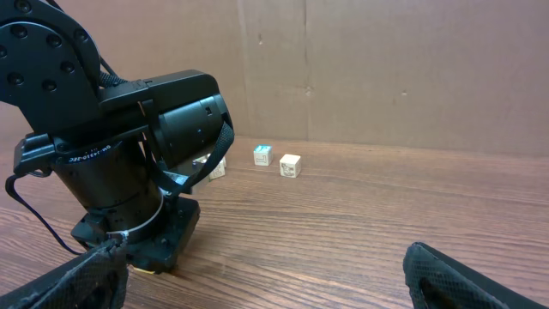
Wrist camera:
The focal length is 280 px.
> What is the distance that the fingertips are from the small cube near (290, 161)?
15.7in
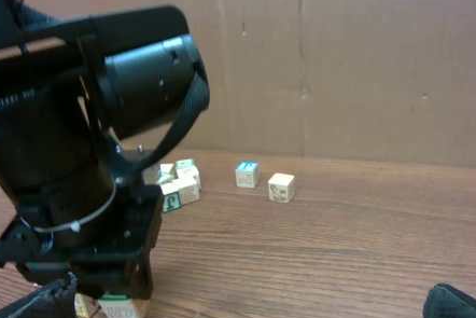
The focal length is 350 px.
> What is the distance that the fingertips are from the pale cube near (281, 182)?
15.8in
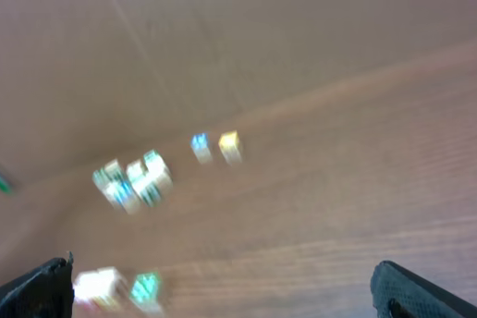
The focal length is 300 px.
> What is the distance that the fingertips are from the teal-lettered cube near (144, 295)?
11.7in
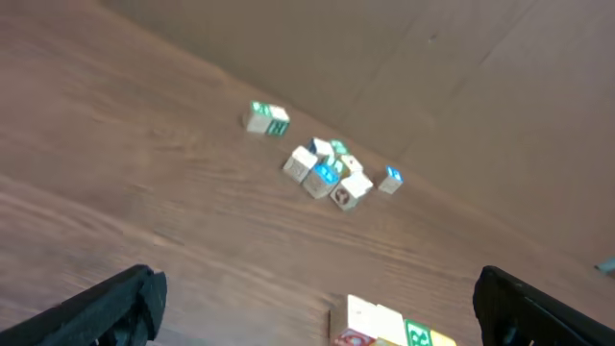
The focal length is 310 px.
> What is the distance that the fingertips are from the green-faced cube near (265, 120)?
14.6in
